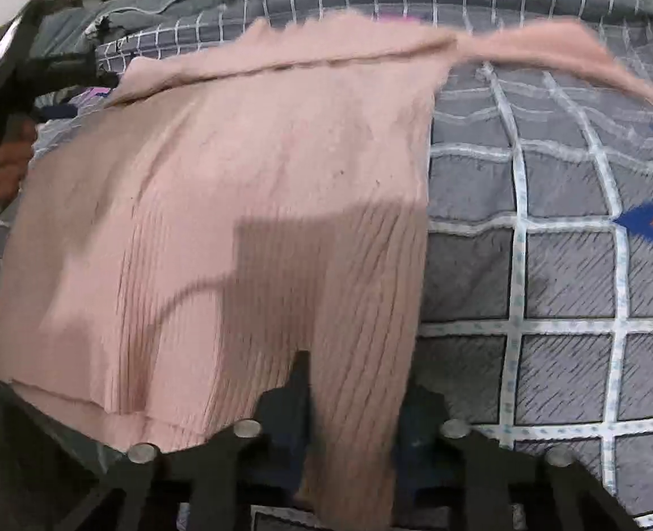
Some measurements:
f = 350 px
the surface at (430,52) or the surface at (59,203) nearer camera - The surface at (59,203).
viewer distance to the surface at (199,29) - 46.5 centimetres.
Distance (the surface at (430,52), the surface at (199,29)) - 43.0 centimetres.
